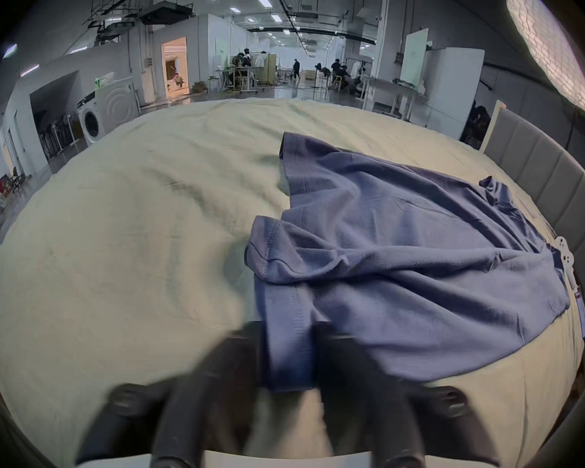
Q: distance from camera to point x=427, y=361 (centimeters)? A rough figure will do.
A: approx. 9 cm
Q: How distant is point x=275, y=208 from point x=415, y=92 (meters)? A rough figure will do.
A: approx. 3.63 m
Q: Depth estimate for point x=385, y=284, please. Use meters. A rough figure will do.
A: approx. 0.12 m
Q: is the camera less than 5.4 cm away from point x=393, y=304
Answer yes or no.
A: no
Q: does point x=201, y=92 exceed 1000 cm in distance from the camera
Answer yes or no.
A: no
